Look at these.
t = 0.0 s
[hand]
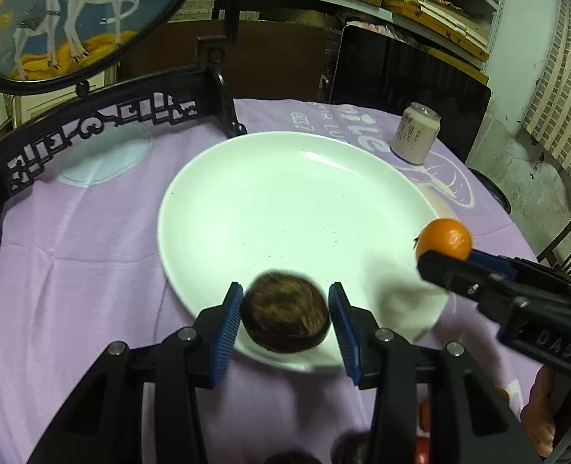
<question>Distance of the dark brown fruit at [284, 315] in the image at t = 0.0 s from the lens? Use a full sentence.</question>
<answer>The estimated depth of the dark brown fruit at [284, 315] in the image at t = 0.0 s from the camera is 0.100 m.</answer>
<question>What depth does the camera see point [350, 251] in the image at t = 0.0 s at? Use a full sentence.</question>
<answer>The picture puts point [350, 251] in the image at t = 0.0 s at a depth of 0.213 m.</answer>
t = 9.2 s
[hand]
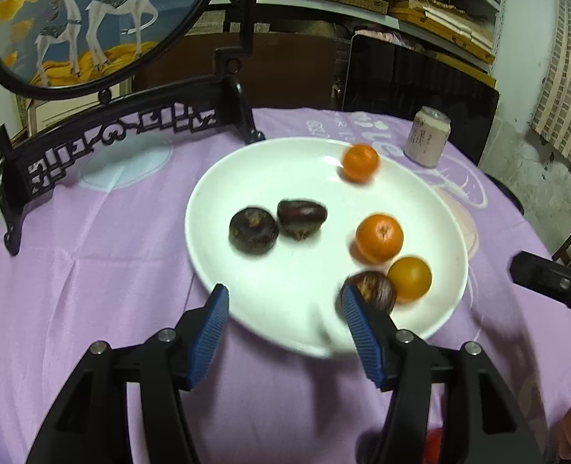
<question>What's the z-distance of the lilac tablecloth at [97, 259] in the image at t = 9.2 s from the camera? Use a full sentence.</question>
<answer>The lilac tablecloth at [97, 259] in the image at t = 9.2 s is at a depth of 0.179 m.</answer>
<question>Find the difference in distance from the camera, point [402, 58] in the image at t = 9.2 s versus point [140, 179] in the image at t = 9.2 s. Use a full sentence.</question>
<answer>Along the optical axis, point [402, 58] in the image at t = 9.2 s lies beyond point [140, 179] in the image at t = 9.2 s by 0.463 m.</answer>
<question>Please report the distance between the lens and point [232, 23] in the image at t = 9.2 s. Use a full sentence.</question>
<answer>The depth at point [232, 23] in the image at t = 9.2 s is 0.695 m.</answer>
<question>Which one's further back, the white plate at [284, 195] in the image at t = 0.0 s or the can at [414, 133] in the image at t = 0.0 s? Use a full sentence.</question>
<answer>Comparing the can at [414, 133] in the image at t = 0.0 s and the white plate at [284, 195] in the image at t = 0.0 s, the more distant object is the can.</answer>
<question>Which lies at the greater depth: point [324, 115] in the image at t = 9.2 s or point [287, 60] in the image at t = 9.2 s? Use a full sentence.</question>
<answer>Comparing how far point [324, 115] in the image at t = 9.2 s and point [287, 60] in the image at t = 9.2 s are from the camera, the farther is point [287, 60] in the image at t = 9.2 s.</answer>
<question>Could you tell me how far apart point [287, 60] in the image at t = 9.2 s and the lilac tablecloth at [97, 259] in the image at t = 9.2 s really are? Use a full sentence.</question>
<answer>The direct distance between point [287, 60] in the image at t = 9.2 s and the lilac tablecloth at [97, 259] in the image at t = 9.2 s works out to 0.949 m.</answer>
